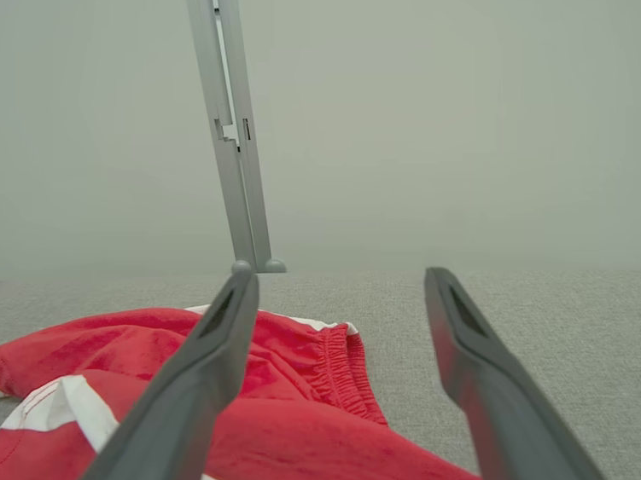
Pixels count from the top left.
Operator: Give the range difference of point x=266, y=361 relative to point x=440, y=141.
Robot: Looks like -41.3 centimetres.
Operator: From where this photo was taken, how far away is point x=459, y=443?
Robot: Roughly 24.5 centimetres.
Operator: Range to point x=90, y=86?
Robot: 71.4 centimetres or so.
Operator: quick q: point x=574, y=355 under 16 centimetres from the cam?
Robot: no
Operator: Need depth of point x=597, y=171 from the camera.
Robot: I'd estimate 67.4 centimetres.
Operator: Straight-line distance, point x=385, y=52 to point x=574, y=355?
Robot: approx 50.7 centimetres
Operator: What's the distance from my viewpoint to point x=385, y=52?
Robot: 64.3 centimetres, roughly.
